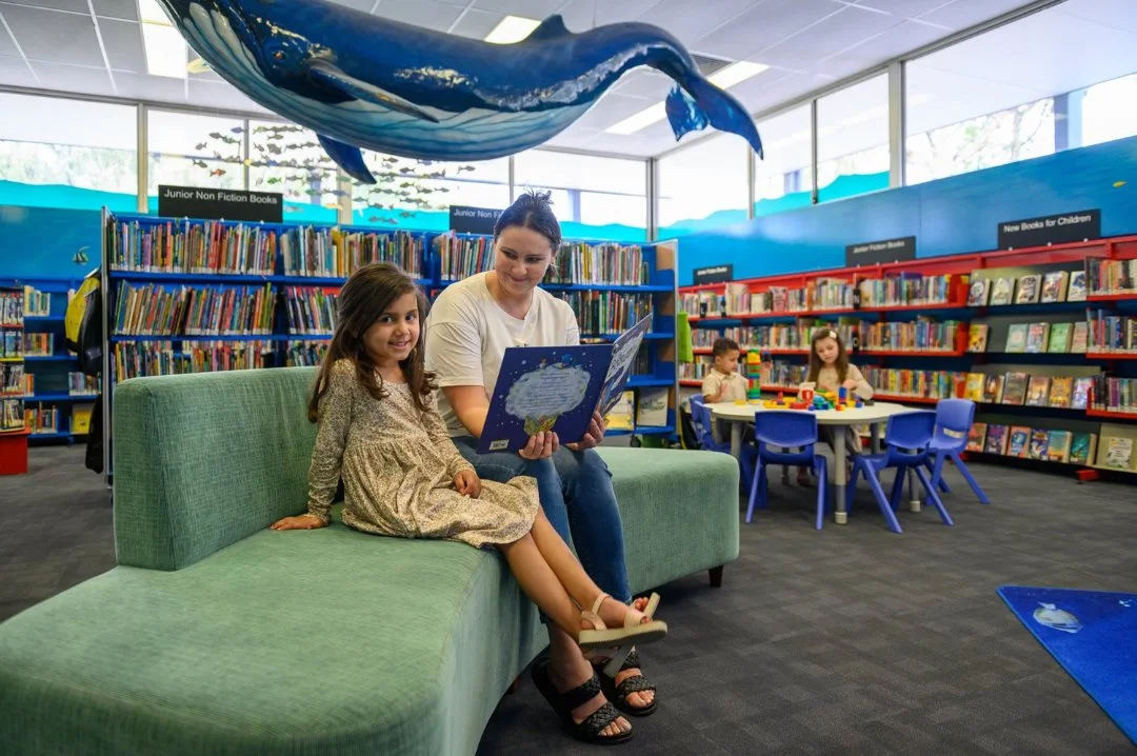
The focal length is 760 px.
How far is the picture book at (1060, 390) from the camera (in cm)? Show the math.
Edges: (1060, 376), (1060, 407)
Actual span ≈ 22.7 cm
Span in pixels = 407 - 376 = 31 px
Distance = focal length * actual span / span in pixels = 760 * 22.7 / 31 = 556.5 cm
